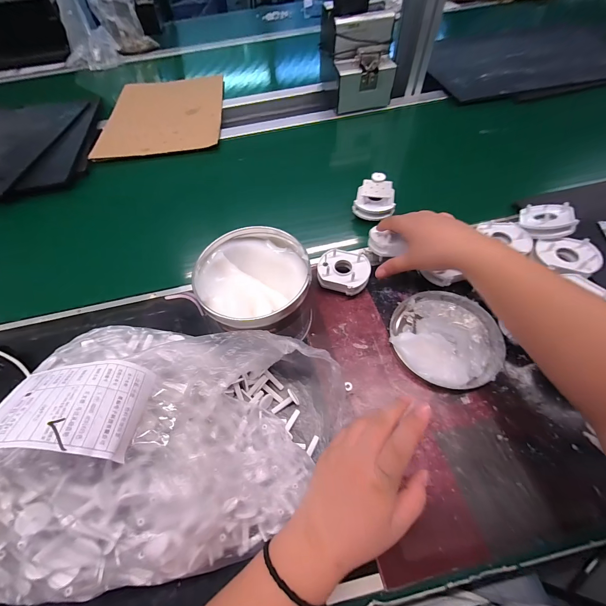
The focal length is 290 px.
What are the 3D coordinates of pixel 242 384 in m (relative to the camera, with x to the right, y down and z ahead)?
(-0.070, 0.095, 0.324)

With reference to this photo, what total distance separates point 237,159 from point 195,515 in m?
0.69

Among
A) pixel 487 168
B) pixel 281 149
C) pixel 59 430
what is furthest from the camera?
pixel 487 168

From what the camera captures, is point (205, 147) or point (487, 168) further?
point (487, 168)

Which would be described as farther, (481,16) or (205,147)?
(481,16)

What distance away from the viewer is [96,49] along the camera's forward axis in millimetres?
844

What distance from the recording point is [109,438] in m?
0.19

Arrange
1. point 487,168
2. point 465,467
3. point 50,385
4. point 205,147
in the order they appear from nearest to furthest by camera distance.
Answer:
point 50,385, point 465,467, point 205,147, point 487,168

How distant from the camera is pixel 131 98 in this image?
759mm

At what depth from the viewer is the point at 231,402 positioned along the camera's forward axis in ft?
0.96

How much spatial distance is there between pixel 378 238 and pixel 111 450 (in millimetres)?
377

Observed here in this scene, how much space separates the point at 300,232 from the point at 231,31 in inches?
42.19

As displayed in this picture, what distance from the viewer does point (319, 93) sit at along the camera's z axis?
74.8 cm

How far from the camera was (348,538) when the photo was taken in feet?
0.66

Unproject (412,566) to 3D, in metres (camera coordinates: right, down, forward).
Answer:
(0.096, 0.235, 0.249)

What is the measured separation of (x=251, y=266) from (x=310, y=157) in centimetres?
51.0

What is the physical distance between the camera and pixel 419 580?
0.805ft

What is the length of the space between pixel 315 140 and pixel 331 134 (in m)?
0.04

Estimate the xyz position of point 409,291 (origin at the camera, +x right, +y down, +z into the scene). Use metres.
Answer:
(0.147, -0.014, 0.412)

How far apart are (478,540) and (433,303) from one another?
255mm

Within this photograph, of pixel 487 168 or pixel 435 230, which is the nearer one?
pixel 435 230

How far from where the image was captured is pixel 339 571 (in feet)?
0.65

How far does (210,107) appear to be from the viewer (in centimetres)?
72.1
